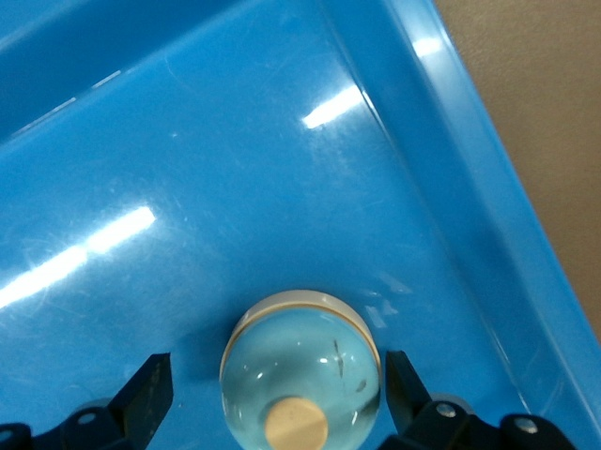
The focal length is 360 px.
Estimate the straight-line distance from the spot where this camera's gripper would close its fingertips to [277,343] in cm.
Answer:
4.4

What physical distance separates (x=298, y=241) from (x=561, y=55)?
126 millimetres

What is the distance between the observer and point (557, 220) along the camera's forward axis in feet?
0.487

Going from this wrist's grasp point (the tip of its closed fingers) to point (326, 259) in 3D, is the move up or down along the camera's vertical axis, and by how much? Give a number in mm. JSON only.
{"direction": "up", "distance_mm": 46}

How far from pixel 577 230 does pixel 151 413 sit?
7.14 inches

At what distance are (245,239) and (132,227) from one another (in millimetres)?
47

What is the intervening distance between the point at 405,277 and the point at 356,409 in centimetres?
5.5

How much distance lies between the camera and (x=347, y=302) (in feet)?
0.498

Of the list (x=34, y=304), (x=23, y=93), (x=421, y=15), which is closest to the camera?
(x=421, y=15)

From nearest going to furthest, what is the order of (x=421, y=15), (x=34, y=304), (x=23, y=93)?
(x=421, y=15)
(x=23, y=93)
(x=34, y=304)

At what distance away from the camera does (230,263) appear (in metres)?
0.150

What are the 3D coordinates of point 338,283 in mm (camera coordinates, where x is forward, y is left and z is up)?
(151, -15, -24)

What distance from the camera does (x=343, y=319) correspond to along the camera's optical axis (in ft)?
0.442

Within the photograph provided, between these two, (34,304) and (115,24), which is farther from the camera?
(34,304)

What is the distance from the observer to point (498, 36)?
14.0 cm

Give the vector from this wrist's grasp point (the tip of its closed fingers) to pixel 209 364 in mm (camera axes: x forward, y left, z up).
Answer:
(-8, 29, 0)

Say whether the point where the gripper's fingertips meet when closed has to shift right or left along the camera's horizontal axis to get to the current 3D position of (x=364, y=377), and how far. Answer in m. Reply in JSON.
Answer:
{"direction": "right", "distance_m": 0.032}

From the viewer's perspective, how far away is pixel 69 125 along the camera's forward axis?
144 mm

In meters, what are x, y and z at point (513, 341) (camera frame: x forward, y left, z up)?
(0.140, -0.082, -0.045)

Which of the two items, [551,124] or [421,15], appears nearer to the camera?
[421,15]

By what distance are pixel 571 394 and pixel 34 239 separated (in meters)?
0.213

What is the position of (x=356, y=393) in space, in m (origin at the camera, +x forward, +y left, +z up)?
(0.124, -0.018, -0.057)

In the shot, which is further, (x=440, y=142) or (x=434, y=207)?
(x=434, y=207)

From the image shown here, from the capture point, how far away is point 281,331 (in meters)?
0.126

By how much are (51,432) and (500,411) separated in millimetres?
167

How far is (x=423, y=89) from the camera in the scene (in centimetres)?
11.3

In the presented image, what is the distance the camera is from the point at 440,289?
0.492 feet
